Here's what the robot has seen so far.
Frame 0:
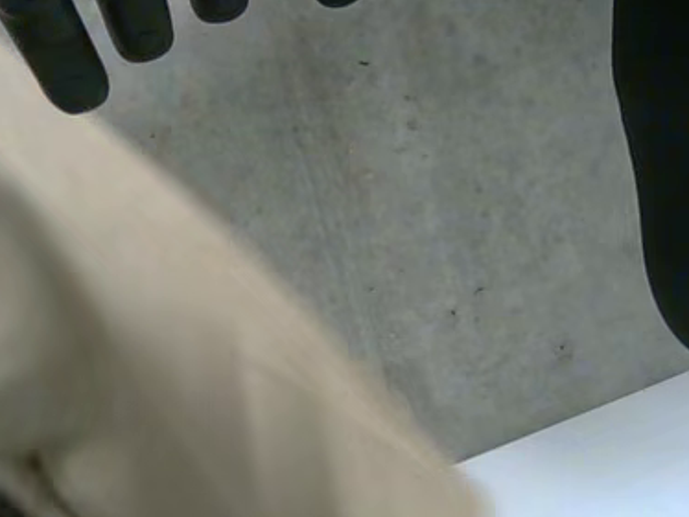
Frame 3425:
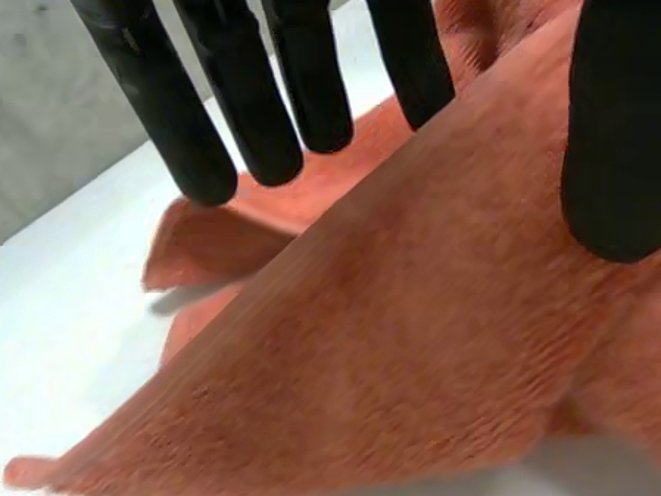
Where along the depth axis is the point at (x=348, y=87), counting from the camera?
500 millimeters
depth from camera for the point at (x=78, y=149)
644 millimeters
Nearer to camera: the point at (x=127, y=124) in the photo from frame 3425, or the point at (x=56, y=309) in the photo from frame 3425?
the point at (x=56, y=309) in the photo from frame 3425
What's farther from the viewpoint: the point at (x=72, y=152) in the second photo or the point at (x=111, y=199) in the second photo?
the point at (x=72, y=152) in the second photo
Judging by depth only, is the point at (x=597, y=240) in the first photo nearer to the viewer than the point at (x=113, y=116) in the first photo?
no
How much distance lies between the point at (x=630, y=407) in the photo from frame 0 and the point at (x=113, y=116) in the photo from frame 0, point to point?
607 millimeters
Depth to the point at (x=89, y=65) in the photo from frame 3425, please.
643 millimeters
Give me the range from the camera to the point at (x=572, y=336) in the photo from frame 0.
797 millimeters
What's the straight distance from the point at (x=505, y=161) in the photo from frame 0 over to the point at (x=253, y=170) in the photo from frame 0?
272 millimeters
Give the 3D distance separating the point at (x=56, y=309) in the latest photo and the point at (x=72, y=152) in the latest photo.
305 millimeters
